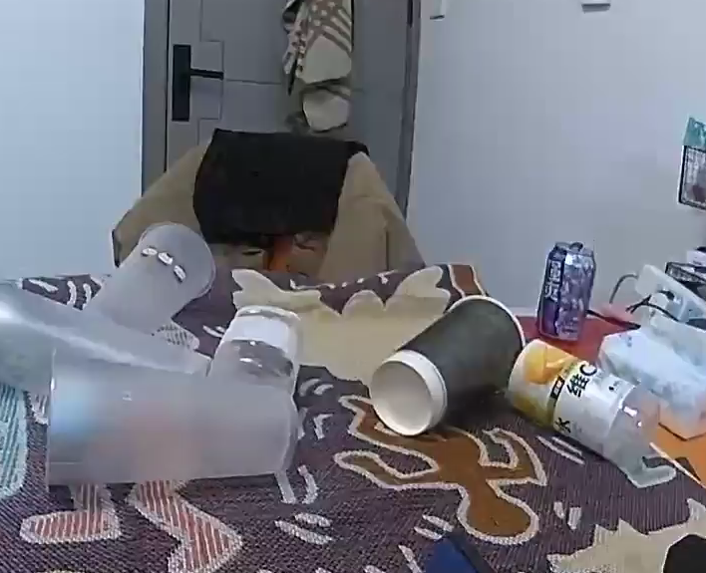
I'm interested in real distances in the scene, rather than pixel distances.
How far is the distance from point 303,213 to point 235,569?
0.92 metres

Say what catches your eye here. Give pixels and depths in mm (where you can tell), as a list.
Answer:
- small clear bottle (258, 345)
- yellow-labelled plastic bottle (582, 405): 468 mm

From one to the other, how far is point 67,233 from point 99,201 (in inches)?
5.63

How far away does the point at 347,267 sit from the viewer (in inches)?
43.78

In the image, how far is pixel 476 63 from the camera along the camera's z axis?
1738mm

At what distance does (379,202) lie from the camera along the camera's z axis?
43.94 inches

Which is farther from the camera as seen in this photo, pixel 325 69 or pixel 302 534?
pixel 325 69

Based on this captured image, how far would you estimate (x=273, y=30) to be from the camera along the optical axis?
5.985 feet

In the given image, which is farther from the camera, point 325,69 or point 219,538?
point 325,69

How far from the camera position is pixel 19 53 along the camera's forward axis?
1.53m

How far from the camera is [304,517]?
346mm

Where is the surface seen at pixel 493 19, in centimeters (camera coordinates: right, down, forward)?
(44.3, -76.3, 162.9)

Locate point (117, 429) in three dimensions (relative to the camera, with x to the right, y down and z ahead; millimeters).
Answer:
(-131, 80, 318)

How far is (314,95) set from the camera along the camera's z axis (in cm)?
180.6

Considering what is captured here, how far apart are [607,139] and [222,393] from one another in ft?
3.98

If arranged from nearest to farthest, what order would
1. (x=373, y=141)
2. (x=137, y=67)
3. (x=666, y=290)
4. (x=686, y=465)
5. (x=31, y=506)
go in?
(x=31, y=506) < (x=686, y=465) < (x=666, y=290) < (x=137, y=67) < (x=373, y=141)

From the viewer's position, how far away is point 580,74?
1.35 meters

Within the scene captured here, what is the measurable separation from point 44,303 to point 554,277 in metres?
0.58
